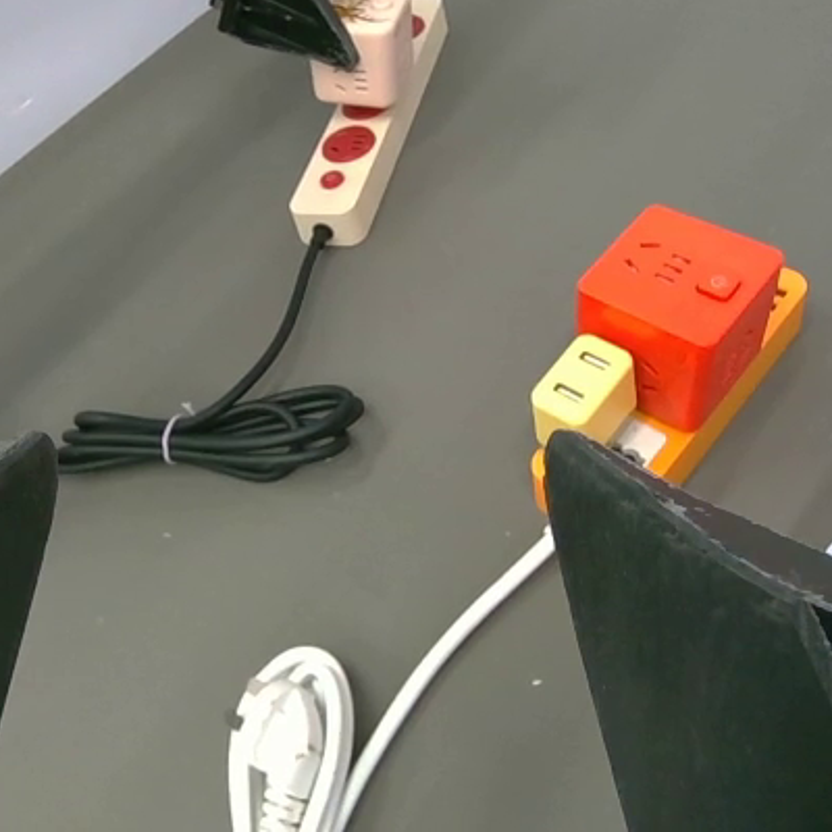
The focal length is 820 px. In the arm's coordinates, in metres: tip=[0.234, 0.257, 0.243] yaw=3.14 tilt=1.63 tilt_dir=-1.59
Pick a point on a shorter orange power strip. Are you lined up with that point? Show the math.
Shorter orange power strip: at (668, 452)
Where the gripper would land if lowered straight down: (470, 791)
Gap right in the picture: about 0.104 m
Gap up in the picture: about 0.113 m
Picture right, in the arm's axes = (cos(yaw), sin(yaw)) = (cos(3.14), sin(3.14)) = (-1.000, 0.002)
Picture up, in the arm's axes = (-sin(yaw), cos(yaw)) = (-0.002, -1.000)
Move = gap right * picture right + gap up * picture up = 0.104 * (-1.000, 0.002) + 0.113 * (-0.002, -1.000) = (-0.104, -0.113) m
Target = tip + move = (0.234, 0.257) + (-0.104, -0.113) = (0.130, 0.144) m
Distance to move = sqrt((-0.104)^2 + (-0.113)^2) = 0.154 m
Lined up (within 0.02 m)? 0.154 >= 0.02, so no
